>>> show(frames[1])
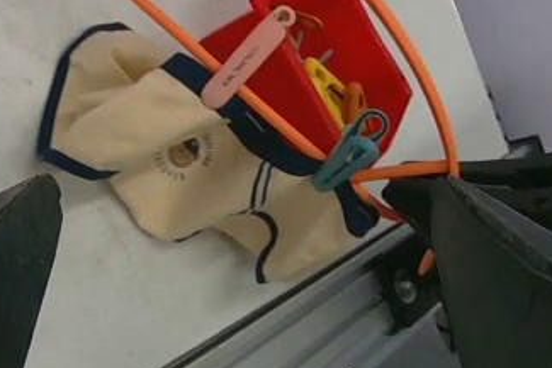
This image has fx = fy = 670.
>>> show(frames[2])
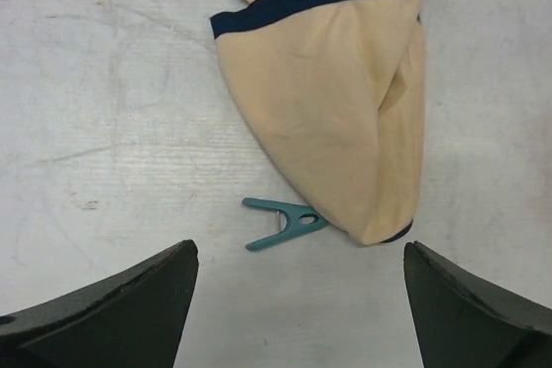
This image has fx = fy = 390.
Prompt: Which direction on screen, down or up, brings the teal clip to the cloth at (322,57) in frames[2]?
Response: up

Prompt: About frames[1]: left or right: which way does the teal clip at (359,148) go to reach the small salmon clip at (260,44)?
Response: left

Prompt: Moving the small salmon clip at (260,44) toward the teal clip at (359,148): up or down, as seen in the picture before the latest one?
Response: down

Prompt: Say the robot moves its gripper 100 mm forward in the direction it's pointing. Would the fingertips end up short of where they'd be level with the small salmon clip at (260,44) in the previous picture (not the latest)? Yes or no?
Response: yes

